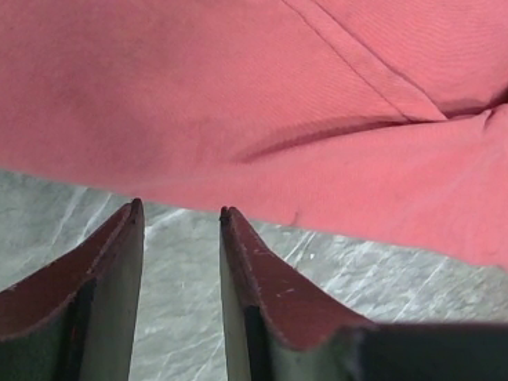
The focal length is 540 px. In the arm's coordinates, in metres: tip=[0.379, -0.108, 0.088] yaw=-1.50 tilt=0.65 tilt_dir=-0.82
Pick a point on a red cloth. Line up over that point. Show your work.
Red cloth: at (285, 21)
Where the gripper would land: (88, 117)
Gap right in the picture ~ 0.087 m
Gap up in the picture ~ 0.028 m
Picture right, in the arm's axes = (cos(yaw), sin(yaw)) = (cos(-1.50), sin(-1.50)) = (0.071, -0.997)
Picture up, in the arm's axes = (-sin(yaw), cos(yaw)) = (0.997, 0.071)
Move = gap right * picture right + gap up * picture up = 0.087 * (0.071, -0.997) + 0.028 * (0.997, 0.071) = (0.034, -0.085) m
Target = tip + move = (0.379, -0.108) + (0.034, -0.085) = (0.413, -0.193) m
Distance to move = sqrt(0.034**2 + (-0.085)**2) = 0.092 m
Lined up to begin with (within 0.02 m)? 0.092 >= 0.02, so no
